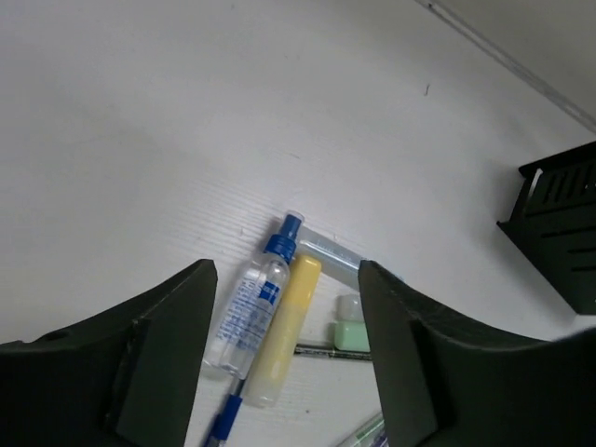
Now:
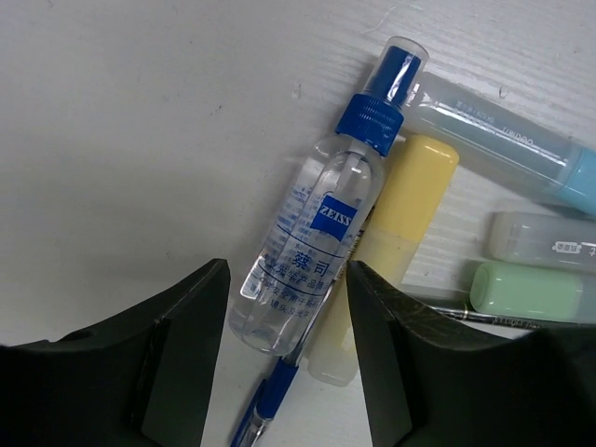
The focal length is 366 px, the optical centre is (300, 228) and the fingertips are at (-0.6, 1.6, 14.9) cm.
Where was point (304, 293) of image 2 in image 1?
[255, 335]
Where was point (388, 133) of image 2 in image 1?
[290, 253]
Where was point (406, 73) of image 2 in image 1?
[296, 225]
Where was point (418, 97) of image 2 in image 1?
[300, 237]
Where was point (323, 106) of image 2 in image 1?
[254, 240]
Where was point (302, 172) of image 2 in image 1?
[246, 274]
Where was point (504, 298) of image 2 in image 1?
[351, 341]
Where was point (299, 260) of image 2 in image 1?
[252, 314]
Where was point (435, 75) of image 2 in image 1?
[307, 228]
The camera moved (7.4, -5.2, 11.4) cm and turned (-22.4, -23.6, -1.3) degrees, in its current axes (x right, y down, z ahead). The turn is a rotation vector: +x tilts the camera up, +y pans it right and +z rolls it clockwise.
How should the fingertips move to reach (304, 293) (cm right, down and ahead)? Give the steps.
Same point in image 1: (255, 335)
Lens distortion: small
Without the rotation = (255, 335) rotated by (22.4, 23.6, 1.3) degrees = (409, 189)
Disparity in x = 409 - 304 = 105 px
Pixels from centre = 409 - 300 = 109 px
Depth = (focal length * move right - pixels from centre * move ahead) / disparity = (366 * 7.4 - 109 * 11.4) / 105 = (2708.4 - 1242.6) / 105 = 1465.8 / 105 = 14.0 cm
Right of the camera = (x - centre x) * depth / focal length = (304 - 300) * 14.0 / 366 = 0.2 cm
Down from the camera = (y - centre y) * depth / focal length = (293 - 228) * 14.0 / 366 = 2.5 cm
Offset = (right, down, depth) - fingertips = (0.2, 2.5, 14.0) - (-0.6, 1.6, 14.9) = (0.8, 0.9, -0.9) cm
Would the fingertips close on that exact spot? yes
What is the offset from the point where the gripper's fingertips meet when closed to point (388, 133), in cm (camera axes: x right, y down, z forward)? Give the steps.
Same point in image 1: (290, 253)
Lens distortion: small
Without the rotation = (290, 253) rotated by (22.4, 23.6, 1.3) degrees = (455, 101)
Disparity in x = 455 - 388 = 67 px
Pixels from centre = 455 - 300 = 155 px
Depth = (focal length * move right - pixels from centre * move ahead) / disparity = (366 * 7.4 - 155 * 11.4) / 67 = (2708.4 - 1767) / 67 = 941.4 / 67 = 14.1 cm
Right of the camera = (x - centre x) * depth / focal length = (388 - 300) * 14.1 / 366 = 3.4 cm
Down from the camera = (y - centre y) * depth / focal length = (133 - 228) * 14.1 / 366 = -3.7 cm
Offset = (right, down, depth) - fingertips = (3.4, -3.7, 14.1) - (-0.6, 1.6, 14.9) = (4.0, -5.3, -0.8) cm
Would the fingertips close on that exact spot? no
